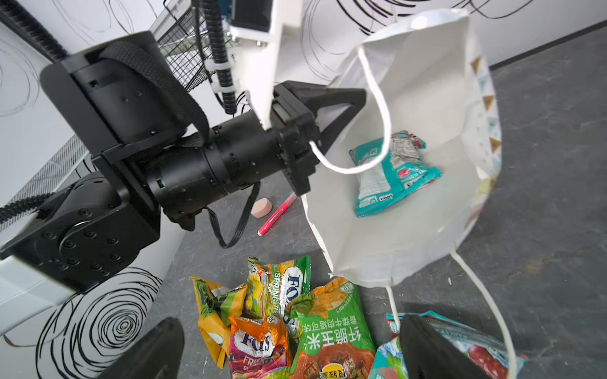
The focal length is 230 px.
Which is nearest the camera out of the point at (517, 19) and the point at (542, 209)? the point at (542, 209)
Give me the range from the camera to the point at (291, 183). (Unit: centimetres) 19.9 cm
which is nearer, the point at (471, 146) or the point at (188, 251) the point at (471, 146)
Measure the point at (188, 251) to the point at (542, 209), straight line. (Unit: centimetres) 79.8 cm
